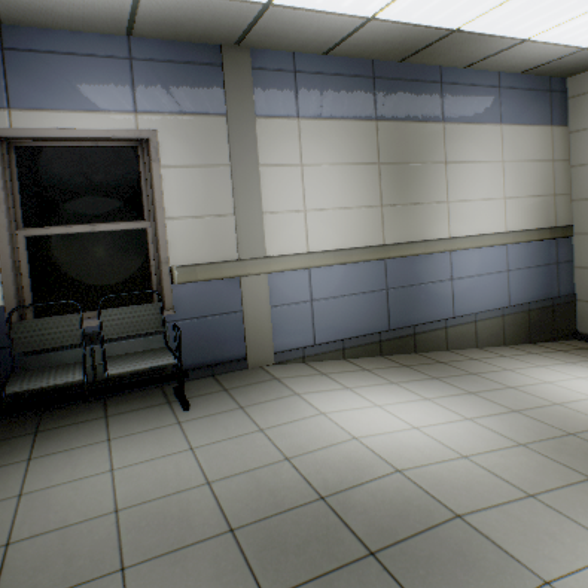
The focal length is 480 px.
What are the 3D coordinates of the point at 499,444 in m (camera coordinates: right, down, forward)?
(1.40, 1.00, 3.26)

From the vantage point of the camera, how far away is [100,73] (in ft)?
13.9

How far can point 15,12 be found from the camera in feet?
12.1

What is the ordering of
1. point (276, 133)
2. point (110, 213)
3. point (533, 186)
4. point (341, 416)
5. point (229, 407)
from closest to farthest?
1. point (341, 416)
2. point (229, 407)
3. point (110, 213)
4. point (276, 133)
5. point (533, 186)

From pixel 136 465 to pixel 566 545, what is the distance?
248cm

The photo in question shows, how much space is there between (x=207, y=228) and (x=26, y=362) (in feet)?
6.33

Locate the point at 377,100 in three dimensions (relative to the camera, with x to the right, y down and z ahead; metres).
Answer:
(0.98, -2.28, 5.34)

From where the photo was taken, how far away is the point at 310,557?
2250 mm

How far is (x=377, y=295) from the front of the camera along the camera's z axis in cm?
564

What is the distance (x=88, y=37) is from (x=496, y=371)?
519cm

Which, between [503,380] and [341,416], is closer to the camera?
[341,416]

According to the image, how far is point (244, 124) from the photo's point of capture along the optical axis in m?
4.75

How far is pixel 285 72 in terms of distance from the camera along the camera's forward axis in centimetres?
488

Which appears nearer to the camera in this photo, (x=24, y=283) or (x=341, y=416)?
(x=341, y=416)

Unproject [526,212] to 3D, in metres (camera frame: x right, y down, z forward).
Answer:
(3.28, -1.17, 6.45)

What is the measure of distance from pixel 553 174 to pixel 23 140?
6598 millimetres

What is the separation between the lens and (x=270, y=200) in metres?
4.99

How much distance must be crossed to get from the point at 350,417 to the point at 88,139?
3.34 meters

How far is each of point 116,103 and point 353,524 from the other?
155 inches

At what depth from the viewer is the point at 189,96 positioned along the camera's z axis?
179 inches

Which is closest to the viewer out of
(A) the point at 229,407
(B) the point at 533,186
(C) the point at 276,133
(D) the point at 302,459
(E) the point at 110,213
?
(D) the point at 302,459

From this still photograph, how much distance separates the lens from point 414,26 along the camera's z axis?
431 cm

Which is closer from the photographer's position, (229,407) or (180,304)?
(229,407)
